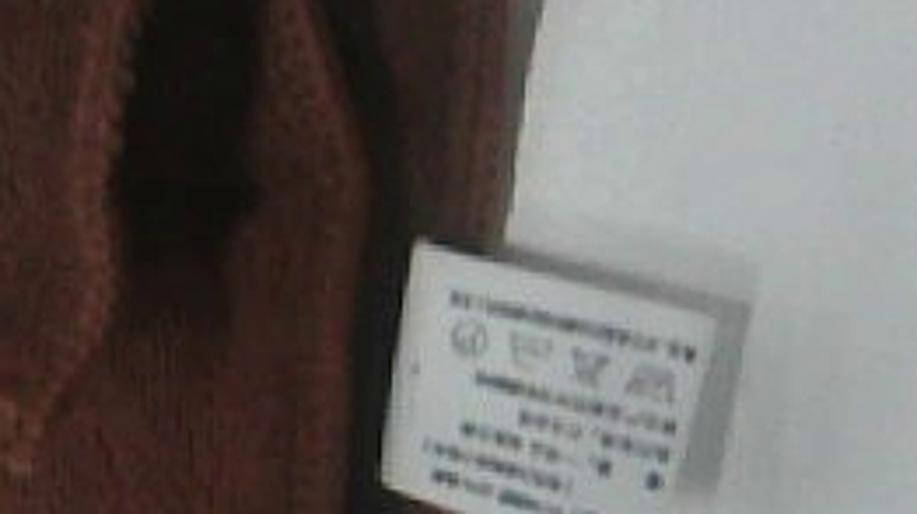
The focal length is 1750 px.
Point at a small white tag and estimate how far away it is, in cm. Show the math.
Position in the image: (565, 407)
Edge pixels: (398, 366), (683, 438)
Span in the image = √((683 - 398)² + (438 - 366)²) = 294 px
True span ≈ 2.9 cm
Depth = focal length · true span / span in the image = 1750 · 2.9 / 294 = 17.3 cm
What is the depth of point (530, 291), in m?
0.17
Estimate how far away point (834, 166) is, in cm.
16.1
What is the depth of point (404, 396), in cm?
17.9
